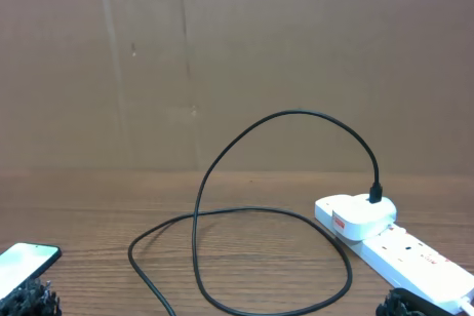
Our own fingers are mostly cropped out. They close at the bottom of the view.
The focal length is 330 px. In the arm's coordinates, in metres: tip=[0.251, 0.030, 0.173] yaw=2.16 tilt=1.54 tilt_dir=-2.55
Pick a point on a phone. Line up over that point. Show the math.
Phone: pixel (24, 262)
Going straight down, the gripper lands: below the image
Error right in the image ≈ -0.262 m
Error up in the image ≈ 0.254 m
Image right, in the arm's axes = (cos(yaw), sin(yaw)) = (cos(2.16), sin(2.16)) = (-0.556, 0.831)
Image up, in the arm's axes = (-sin(yaw), cos(yaw)) = (-0.831, -0.556)
Move = error right × image right + error up × image up = -0.262 × (-0.556, 0.831) + 0.254 × (-0.831, -0.556) = (-0.065, -0.359) m
Target = tip + move = (0.251, 0.030) + (-0.065, -0.359) = (0.186, -0.329) m
Distance to move = √((-0.065)² + (-0.359)²) = 0.365 m
Already lined up (within 0.02 m)? 0.365 ≥ 0.02, so no
